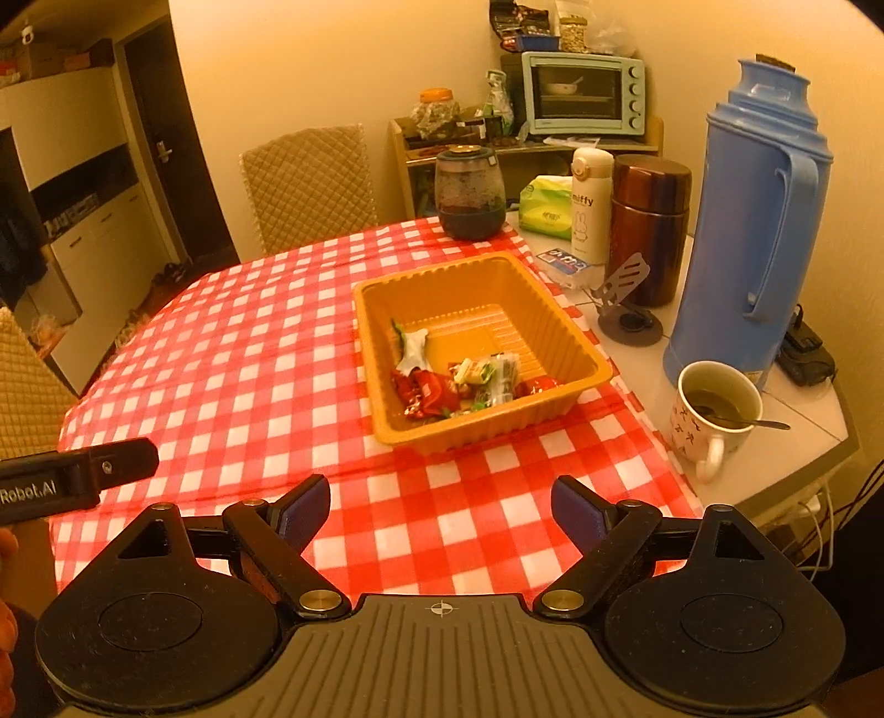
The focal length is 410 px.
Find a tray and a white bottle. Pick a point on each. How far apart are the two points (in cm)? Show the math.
Tray: at (483, 305), depth ≈ 54.7 cm
White bottle: at (590, 168), depth ≈ 50.4 cm
Gap in the image plane ≈ 25.4 cm
Depth gap = 54.7 - 50.4 = 4.3 cm
Total distance = √(gap in the image plane² + depth gap²) = √(25.4² + 4.3²) = 25.8 cm
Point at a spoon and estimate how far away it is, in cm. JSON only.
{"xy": [750, 422], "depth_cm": 28.0}
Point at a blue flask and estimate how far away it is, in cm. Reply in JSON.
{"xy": [750, 260], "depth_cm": 26.3}
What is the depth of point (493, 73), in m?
1.12
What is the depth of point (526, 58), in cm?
95.3
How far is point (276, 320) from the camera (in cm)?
60.0
